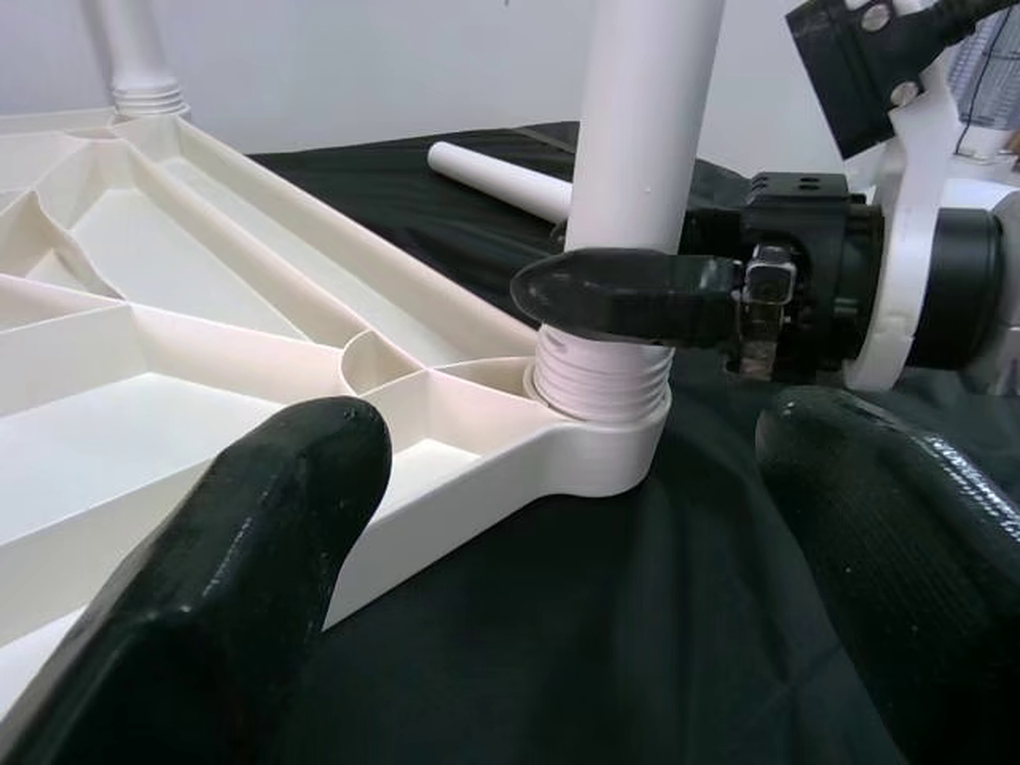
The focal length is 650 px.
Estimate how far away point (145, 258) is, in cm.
30.8
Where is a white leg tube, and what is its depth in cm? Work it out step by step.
Location: (144, 83)
Opposite edges: (112, 65), (162, 48)
Size in the image = sqrt((162 - 112)^2 + (65 - 48)^2) = 53 px
Actual size: about 3.4 cm
Distance from the camera = focal length * actual size / size in the image = 650 * 3.4 / 53 = 41.7 cm
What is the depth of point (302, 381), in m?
0.227
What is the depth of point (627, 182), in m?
0.182
